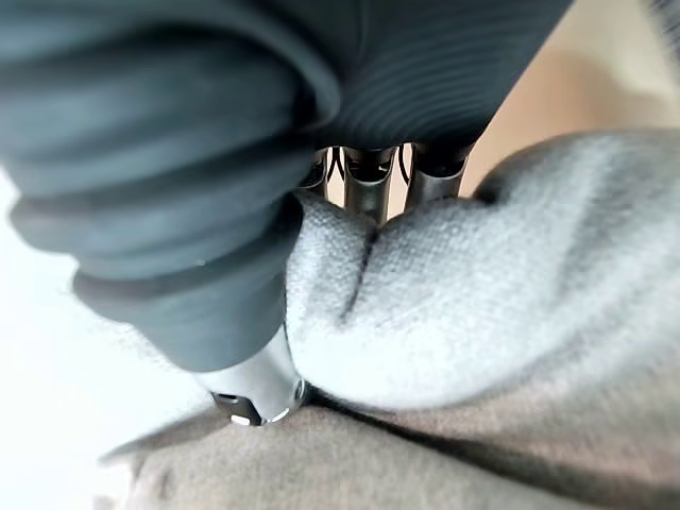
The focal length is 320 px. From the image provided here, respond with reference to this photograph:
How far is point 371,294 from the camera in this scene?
7.2 centimetres

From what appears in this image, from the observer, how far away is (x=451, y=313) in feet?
0.225

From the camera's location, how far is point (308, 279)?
7.1cm

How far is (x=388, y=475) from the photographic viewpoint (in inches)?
2.90

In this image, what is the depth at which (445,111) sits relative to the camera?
2.49 inches

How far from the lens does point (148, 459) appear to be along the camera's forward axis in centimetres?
9.9

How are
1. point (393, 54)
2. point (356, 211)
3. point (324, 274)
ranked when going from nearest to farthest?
point (393, 54) < point (324, 274) < point (356, 211)

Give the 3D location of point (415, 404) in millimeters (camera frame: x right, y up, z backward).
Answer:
(20, -33, -79)

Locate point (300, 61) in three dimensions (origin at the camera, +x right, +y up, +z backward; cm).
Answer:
(-0.4, 2.6, -4.0)

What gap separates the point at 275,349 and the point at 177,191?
4.5 centimetres

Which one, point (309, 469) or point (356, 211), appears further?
point (356, 211)

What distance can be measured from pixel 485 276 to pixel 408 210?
22 millimetres

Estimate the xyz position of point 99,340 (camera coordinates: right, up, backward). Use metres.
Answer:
(-0.064, -0.020, -0.087)

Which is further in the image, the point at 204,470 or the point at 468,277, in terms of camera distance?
the point at 204,470

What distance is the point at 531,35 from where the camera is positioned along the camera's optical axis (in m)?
0.050

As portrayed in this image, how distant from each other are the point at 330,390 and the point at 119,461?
7.8 centimetres

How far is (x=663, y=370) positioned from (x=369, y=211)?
0.329 feet

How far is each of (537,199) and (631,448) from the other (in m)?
0.055

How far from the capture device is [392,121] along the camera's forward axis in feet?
0.207

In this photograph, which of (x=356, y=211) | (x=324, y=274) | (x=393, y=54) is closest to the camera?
(x=393, y=54)

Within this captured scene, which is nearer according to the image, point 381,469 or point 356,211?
point 381,469

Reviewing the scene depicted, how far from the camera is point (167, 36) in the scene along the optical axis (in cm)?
3.2
